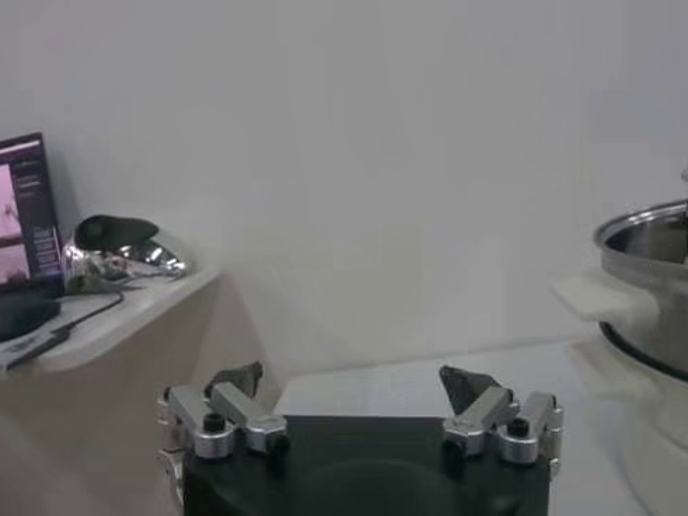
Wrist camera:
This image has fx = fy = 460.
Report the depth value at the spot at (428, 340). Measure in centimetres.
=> 72.6 cm
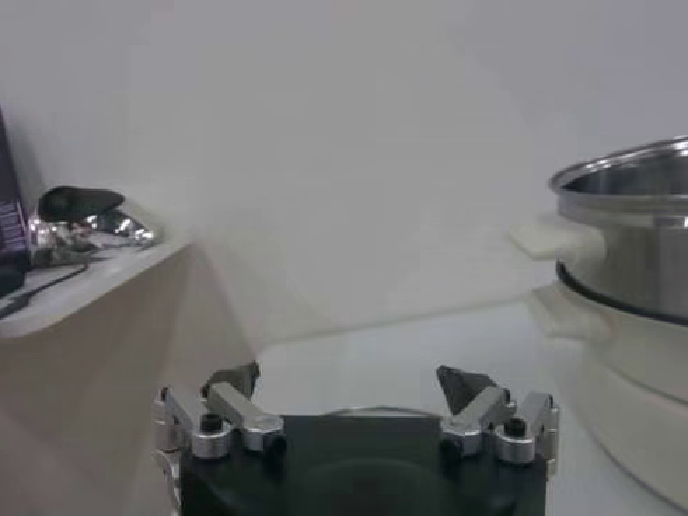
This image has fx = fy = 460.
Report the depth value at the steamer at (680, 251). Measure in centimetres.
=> 25.4 cm
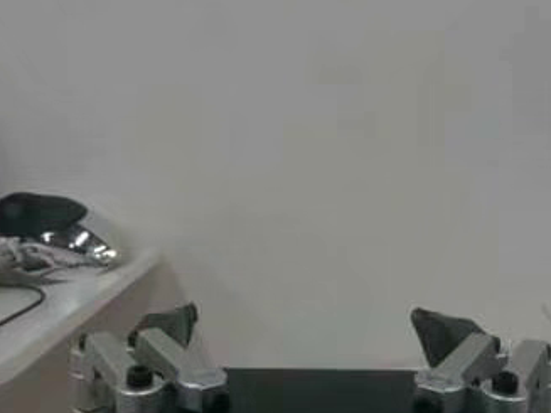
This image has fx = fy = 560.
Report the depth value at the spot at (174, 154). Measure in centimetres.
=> 74.4 cm
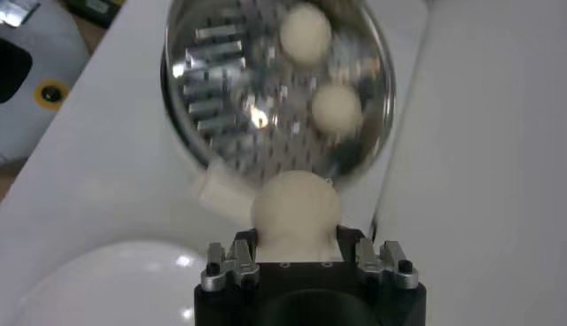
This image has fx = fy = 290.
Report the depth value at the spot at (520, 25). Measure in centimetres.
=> 54.9 cm
